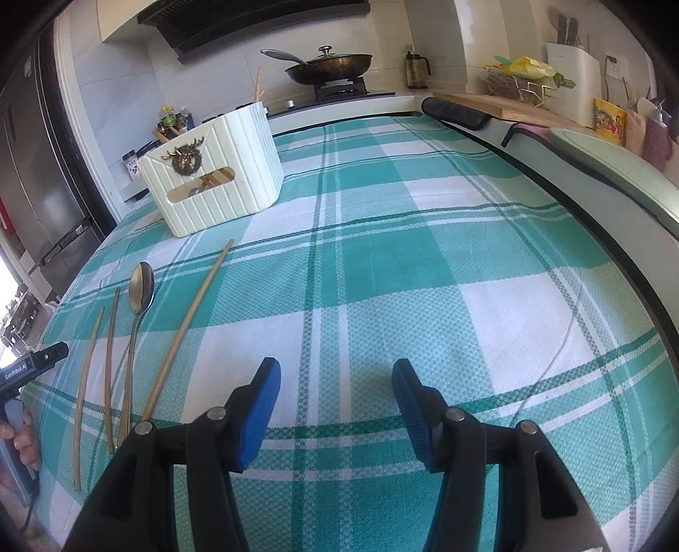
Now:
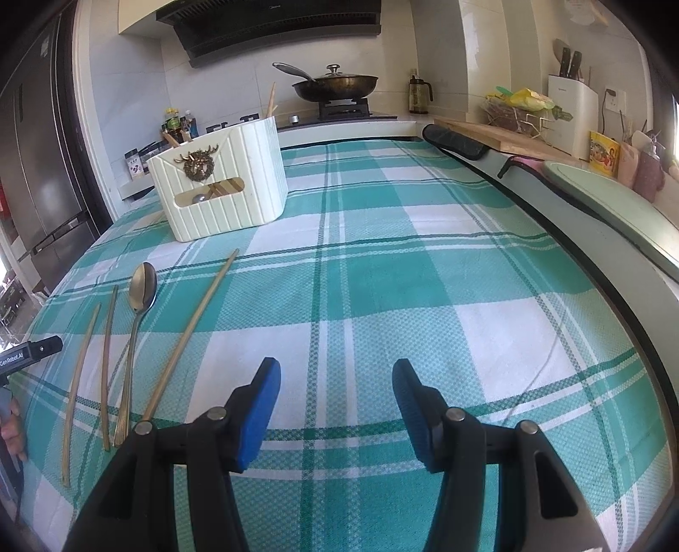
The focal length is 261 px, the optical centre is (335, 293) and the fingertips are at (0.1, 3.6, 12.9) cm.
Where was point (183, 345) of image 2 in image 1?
[178, 343]
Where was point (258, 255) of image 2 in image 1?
[252, 244]
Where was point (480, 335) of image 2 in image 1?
[487, 317]
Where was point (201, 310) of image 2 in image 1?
[196, 305]
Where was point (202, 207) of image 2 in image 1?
[195, 200]
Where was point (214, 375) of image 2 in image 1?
[208, 371]
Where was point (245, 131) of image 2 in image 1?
[229, 120]
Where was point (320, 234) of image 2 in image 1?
[316, 216]
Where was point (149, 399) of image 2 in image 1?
[147, 399]
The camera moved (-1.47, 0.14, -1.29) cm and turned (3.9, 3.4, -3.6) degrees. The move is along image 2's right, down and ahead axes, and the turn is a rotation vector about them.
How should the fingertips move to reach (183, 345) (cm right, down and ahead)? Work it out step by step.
Match in image 1: (178, 343)
Lens distortion: too large to triangulate
Estimated depth ≈ 17.3 cm
Right of the camera ≈ -11.6 cm
Down from the camera ≈ 4.0 cm
From the fingertips = (right, down, depth) - fingertips = (-11.6, 4.0, 17.3) - (0.1, 3.6, 12.9) = (-11.7, 0.4, 4.4) cm
Between the fingers? no
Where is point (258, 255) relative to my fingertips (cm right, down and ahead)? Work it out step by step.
Match in image 1: (252, 244)
Lens distortion: small
Corrected for the turn = (252, 244) rotated by (-3.9, -3.4, 3.6) degrees = (238, 256)
Shift in x = 238 - 258 = -20 px
Pixels from centre = 238 - 335 = -97 px
Depth = (focal length · move right - pixels from centre · move ahead) / shift = (261 · (-1.47) - (-97) · (-1.29)) / (-20) = (-383.67 - 125.13) / (-20) = -508.8 / (-20) = 25.4 cm
Right of the camera ≈ -7.7 cm
Down from the camera ≈ -3.9 cm
From the fingertips = (right, down, depth) - fingertips = (-7.7, -3.9, 25.4) - (0.1, 3.6, 12.9) = (-7.8, -7.5, 12.5) cm
Between the fingers? no
